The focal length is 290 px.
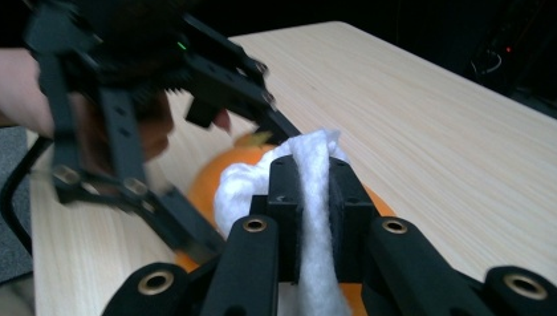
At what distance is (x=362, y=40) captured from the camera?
58.2cm

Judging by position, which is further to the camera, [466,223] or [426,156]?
[426,156]

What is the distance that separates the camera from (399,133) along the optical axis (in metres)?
0.353

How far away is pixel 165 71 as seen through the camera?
141 mm

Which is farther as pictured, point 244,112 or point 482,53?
point 482,53

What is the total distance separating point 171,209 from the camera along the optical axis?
0.110 meters

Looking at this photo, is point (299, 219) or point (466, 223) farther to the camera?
point (466, 223)

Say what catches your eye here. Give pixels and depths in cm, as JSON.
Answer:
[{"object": "white wipe", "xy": [309, 171], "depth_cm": 9.3}]

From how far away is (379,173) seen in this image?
0.976ft

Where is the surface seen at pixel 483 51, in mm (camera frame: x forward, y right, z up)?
(1563, 1120, 584)

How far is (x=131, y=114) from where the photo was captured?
4.75 inches

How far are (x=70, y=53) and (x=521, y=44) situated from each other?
1.993 metres

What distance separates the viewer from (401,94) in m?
0.425

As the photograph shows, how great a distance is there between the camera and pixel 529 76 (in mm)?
1460

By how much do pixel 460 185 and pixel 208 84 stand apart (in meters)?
0.271

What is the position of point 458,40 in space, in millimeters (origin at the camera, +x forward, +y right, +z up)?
(1470, 924, 603)

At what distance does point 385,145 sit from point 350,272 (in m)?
0.281

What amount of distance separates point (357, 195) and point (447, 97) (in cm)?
43.5
